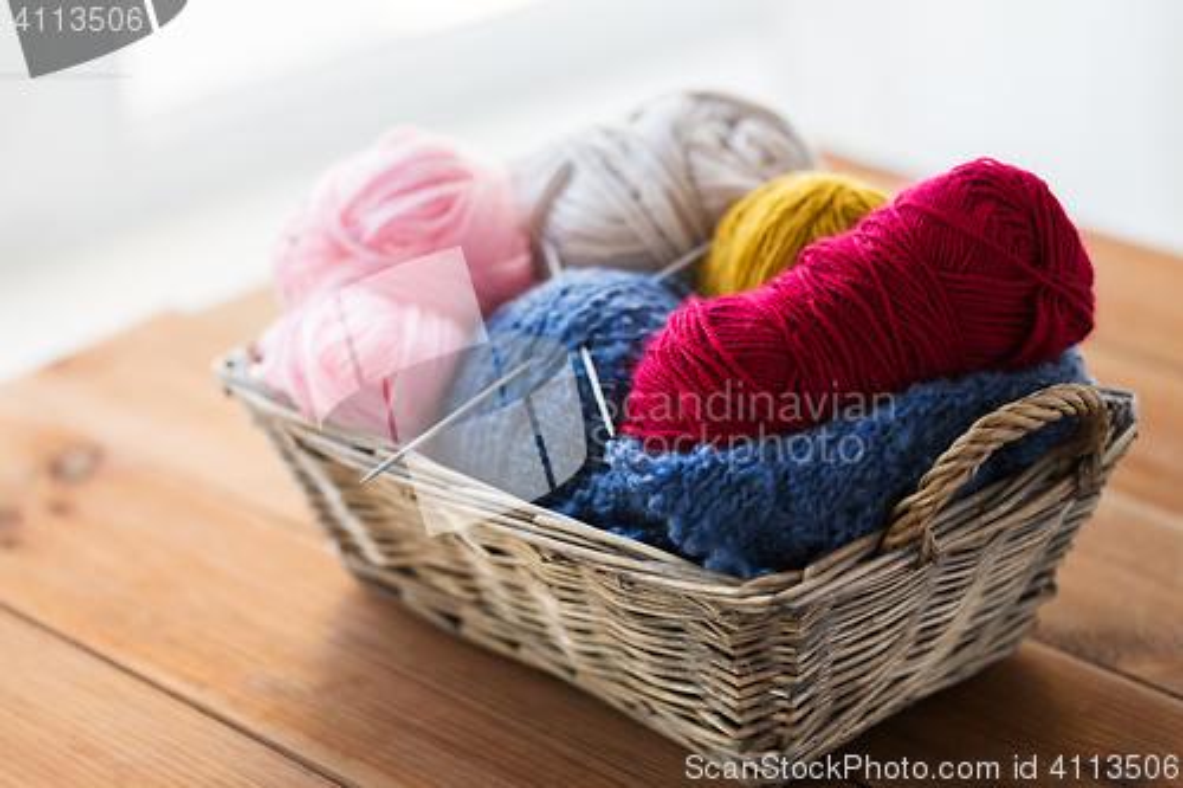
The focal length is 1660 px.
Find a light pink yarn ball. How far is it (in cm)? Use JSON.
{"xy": [408, 221], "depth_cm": 75.3}
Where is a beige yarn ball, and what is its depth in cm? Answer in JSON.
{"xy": [654, 181], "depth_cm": 79.0}
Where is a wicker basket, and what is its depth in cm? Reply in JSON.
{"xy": [720, 621], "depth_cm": 60.8}
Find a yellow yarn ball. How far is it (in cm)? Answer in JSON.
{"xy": [781, 228], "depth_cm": 72.5}
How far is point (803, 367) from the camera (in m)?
0.624
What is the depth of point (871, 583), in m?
0.609
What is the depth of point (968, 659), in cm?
70.2
